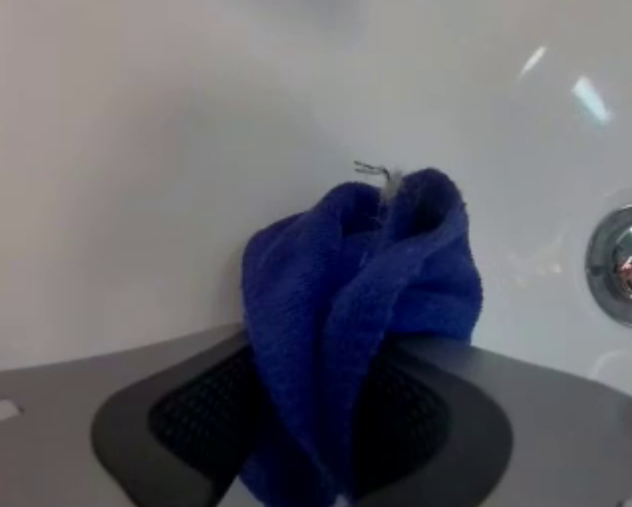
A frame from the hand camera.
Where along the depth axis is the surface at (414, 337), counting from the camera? Roughly 0.092 metres.
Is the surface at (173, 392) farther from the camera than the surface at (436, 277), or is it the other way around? The surface at (436, 277) is the more distant one.
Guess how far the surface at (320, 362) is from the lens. Its depth is about 0.090 metres.
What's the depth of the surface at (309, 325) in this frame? Depth: 0.092 metres.
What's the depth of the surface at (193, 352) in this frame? Around 0.084 metres.
